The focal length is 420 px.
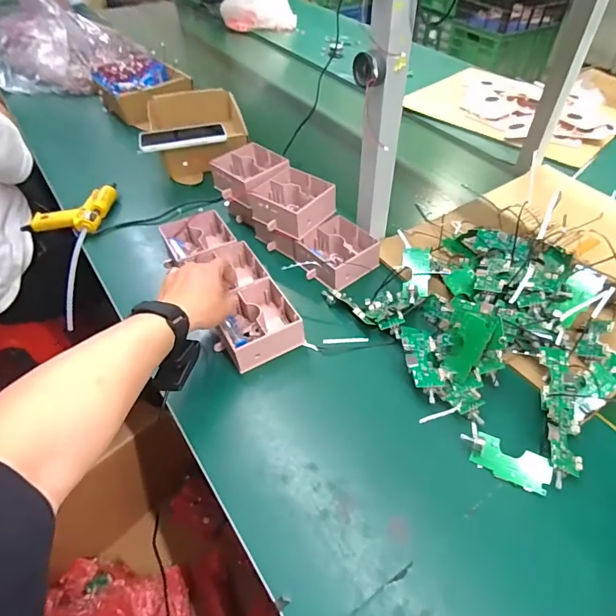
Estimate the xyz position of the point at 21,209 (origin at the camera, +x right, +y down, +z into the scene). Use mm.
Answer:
(-613, -206, 968)

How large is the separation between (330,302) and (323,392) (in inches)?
5.67

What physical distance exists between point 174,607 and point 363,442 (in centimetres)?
74.1

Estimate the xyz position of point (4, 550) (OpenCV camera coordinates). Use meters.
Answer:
(-0.166, 0.134, 0.234)

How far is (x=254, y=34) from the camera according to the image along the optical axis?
1.637 metres

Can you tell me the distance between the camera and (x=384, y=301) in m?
0.634

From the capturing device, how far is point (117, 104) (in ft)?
3.414

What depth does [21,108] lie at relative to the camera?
123.4 centimetres

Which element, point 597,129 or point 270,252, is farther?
point 597,129

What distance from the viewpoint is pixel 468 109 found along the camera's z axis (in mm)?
1097

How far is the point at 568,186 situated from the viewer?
2.448 feet

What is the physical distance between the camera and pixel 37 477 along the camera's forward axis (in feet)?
1.001

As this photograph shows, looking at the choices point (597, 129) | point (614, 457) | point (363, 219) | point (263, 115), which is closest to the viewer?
point (614, 457)

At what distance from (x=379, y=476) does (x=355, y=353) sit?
179 mm

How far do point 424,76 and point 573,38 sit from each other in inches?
27.48

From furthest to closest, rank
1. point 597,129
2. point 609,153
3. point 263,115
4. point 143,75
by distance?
point 263,115, point 609,153, point 143,75, point 597,129

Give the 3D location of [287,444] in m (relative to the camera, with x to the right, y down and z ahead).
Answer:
(-0.025, 0.172, 0.521)

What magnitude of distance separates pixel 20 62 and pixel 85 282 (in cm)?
91.8

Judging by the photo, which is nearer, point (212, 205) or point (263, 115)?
point (212, 205)

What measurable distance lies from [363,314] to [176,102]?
722 millimetres

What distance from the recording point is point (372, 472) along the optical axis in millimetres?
483

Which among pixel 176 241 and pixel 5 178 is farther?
pixel 5 178

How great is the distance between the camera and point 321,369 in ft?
1.941
